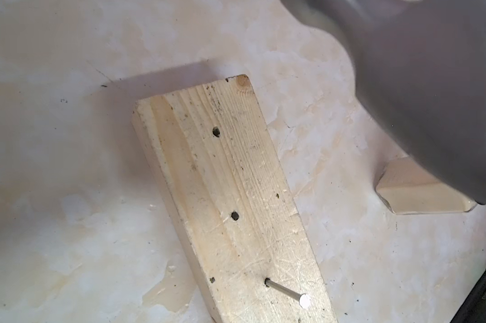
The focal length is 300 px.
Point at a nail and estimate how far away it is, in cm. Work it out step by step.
Pixel: (303, 300)
Edge pixels: (267, 277), (309, 304)
Size in pixels = √((309 − 267)² + (304 − 277)²) = 50 px
Real size ≈ 3.3 cm
Distance = focal length × real size / size in pixels = 300 × 3.3 / 50 = 19.8 cm
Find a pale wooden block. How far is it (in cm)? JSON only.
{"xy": [201, 126], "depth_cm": 19.4}
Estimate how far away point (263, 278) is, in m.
0.204
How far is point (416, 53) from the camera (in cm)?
6.7
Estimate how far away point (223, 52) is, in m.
0.251
